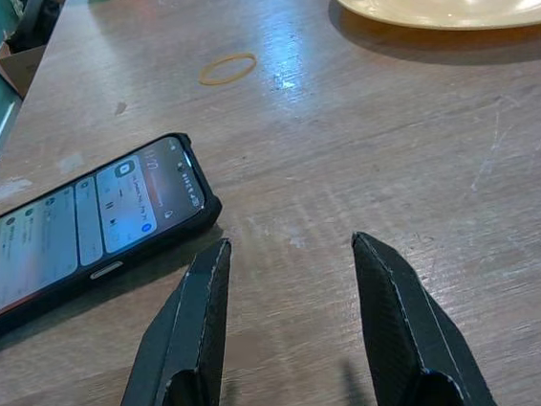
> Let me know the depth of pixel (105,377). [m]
About 0.138 m.
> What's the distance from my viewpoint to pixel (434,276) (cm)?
About 14.0 cm.
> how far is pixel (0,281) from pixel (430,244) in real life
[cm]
About 18.0 cm.
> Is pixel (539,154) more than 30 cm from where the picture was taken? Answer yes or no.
No.
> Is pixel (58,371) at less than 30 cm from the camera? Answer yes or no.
Yes.
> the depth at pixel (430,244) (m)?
About 0.148 m.
